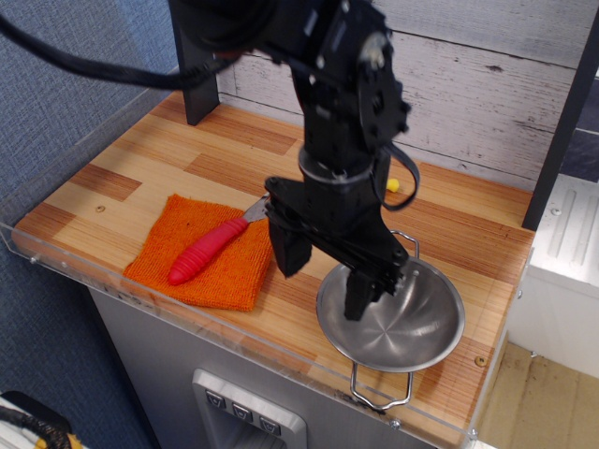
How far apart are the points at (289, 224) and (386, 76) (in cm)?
12.6
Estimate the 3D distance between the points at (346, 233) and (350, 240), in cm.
0.6
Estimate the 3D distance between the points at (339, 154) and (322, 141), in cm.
1.1
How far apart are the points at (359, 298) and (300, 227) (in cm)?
5.7
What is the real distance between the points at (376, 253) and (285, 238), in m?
0.068
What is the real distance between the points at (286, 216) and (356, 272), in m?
0.059
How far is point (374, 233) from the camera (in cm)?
32.1
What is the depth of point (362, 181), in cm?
30.7
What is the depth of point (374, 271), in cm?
32.0
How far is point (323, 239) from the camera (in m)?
0.343
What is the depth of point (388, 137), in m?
0.288
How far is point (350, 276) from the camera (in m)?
0.327
